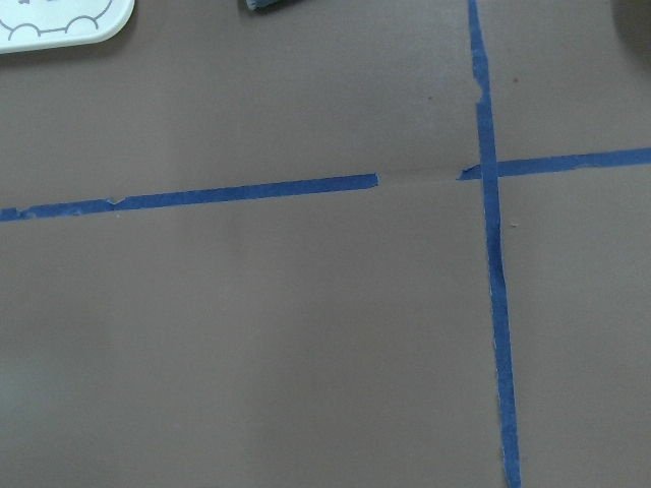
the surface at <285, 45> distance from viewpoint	33.3 cm
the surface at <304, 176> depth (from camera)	32.6 cm
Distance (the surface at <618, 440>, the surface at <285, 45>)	33.7 cm
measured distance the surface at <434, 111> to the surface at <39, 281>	31.5 cm
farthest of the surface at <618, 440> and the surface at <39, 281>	the surface at <39, 281>
